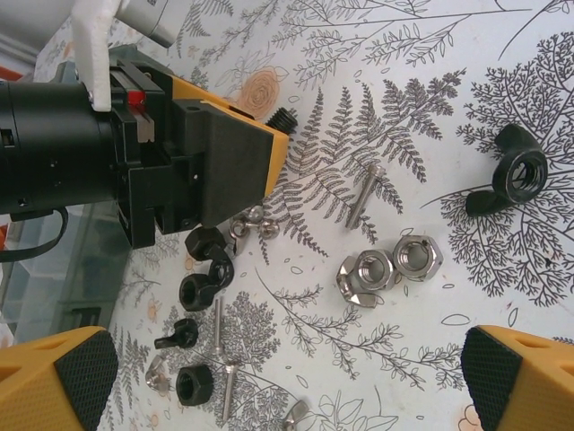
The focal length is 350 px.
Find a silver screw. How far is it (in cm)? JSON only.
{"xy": [375, 171], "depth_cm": 17.6}
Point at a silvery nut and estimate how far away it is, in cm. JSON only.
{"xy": [417, 273], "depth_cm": 15.1}
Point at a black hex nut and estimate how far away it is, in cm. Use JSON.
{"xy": [194, 383], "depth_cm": 22.4}
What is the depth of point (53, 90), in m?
0.149
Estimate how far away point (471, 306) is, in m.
0.144
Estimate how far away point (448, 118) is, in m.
0.162
